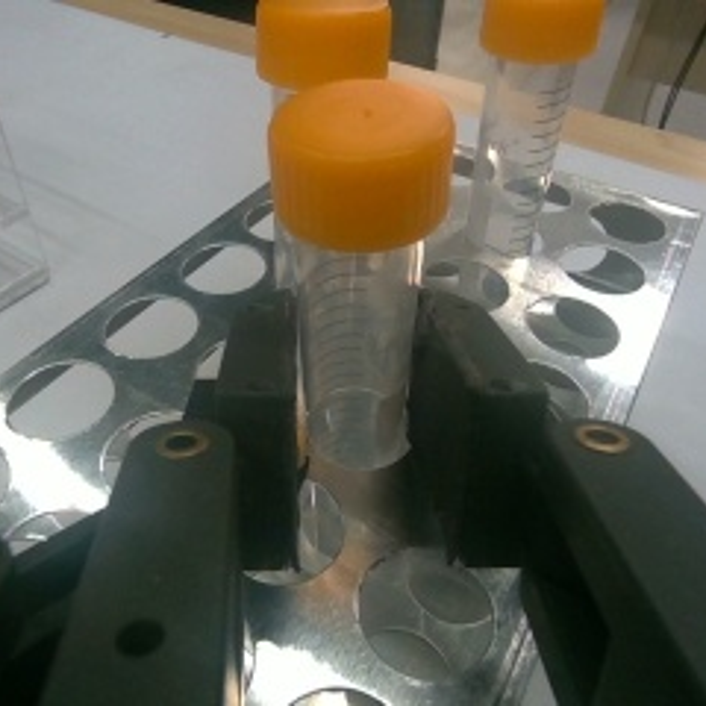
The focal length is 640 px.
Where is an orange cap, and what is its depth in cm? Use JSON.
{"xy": [325, 36], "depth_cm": 8.8}
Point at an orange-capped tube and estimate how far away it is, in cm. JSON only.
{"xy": [363, 133], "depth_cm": 6.9}
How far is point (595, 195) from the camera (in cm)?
16.8
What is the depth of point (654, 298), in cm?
13.7
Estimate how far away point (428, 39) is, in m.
1.903
